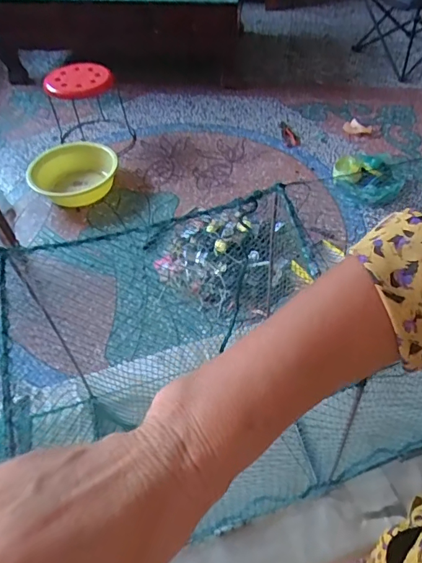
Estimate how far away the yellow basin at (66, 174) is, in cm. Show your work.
Endpoints: (25, 174), (115, 174)
Physical span ≈ 35.3 cm
Span in pixels = 115 - 25 = 90 px
Focal length ≈ 450 px
Depth = focal length · physical span / span in pixels = 450 · 35.3 / 90 = 176.5 cm
